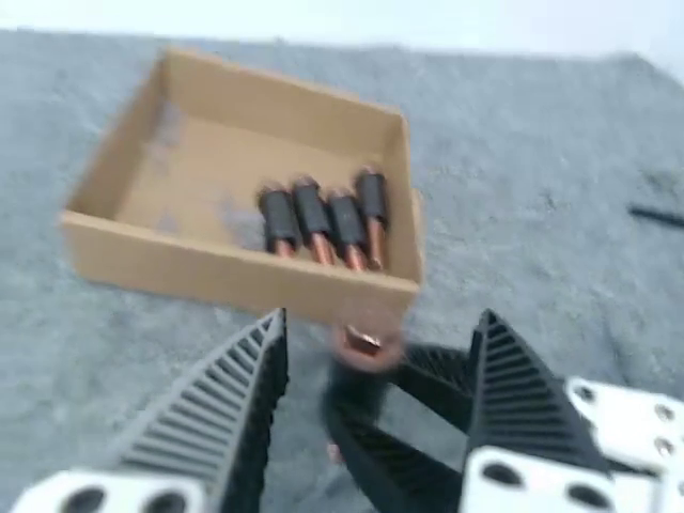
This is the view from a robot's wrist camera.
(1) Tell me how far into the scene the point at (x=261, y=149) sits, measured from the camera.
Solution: Around 0.319 m
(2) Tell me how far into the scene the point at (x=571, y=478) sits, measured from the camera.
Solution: Around 0.073 m
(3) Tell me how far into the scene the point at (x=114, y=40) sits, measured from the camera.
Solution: Around 0.357 m
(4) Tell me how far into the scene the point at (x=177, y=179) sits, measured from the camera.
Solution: Around 0.284 m
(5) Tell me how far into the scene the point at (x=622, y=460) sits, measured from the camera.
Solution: Around 0.131 m
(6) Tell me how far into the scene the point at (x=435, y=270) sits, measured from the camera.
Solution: Around 0.274 m
